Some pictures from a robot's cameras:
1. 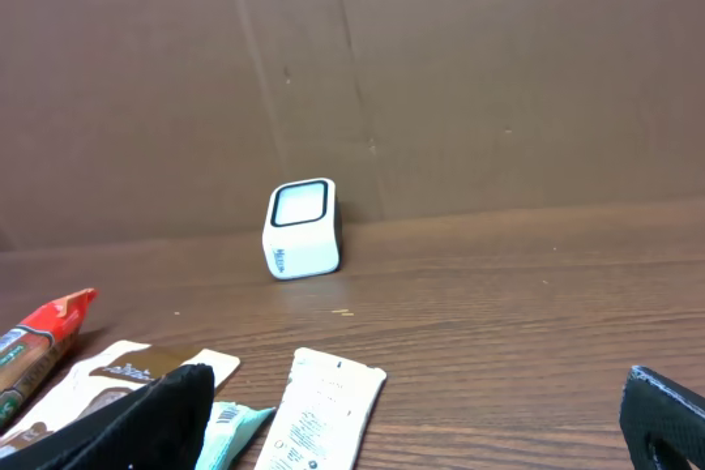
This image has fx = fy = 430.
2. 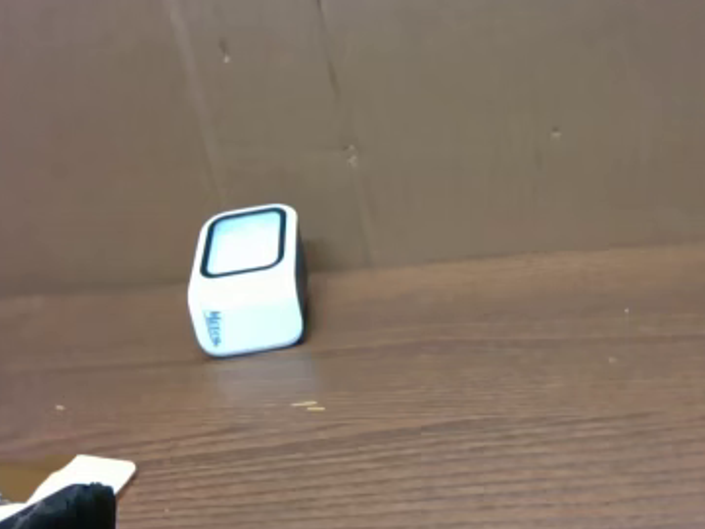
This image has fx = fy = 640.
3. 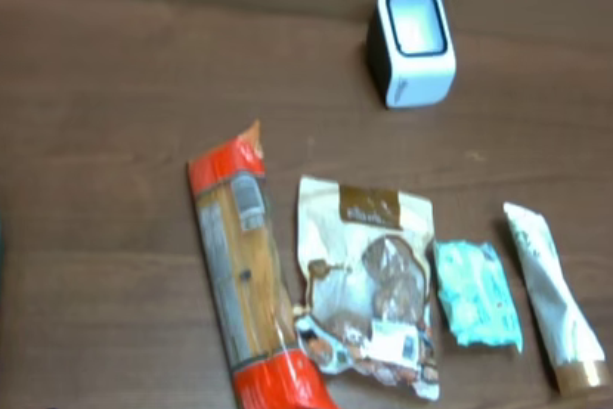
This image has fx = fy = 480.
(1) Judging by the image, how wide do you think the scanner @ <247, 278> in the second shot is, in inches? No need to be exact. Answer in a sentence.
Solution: My estimate is 4 in.
